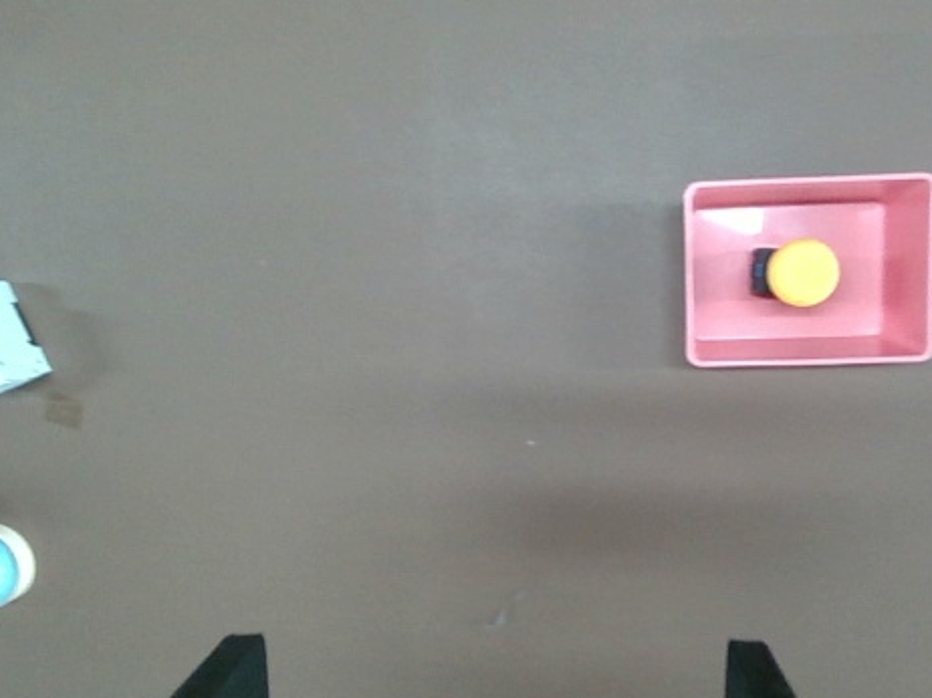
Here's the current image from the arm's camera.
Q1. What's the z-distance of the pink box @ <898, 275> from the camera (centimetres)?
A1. I'd say 49.8 centimetres.

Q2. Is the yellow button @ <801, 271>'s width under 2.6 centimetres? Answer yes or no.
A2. no

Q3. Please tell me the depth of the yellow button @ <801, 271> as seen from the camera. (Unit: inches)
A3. It's roughly 17.6 inches from the lens.

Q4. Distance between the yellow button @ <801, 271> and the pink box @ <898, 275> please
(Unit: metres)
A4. Somewhere around 0.093 metres.

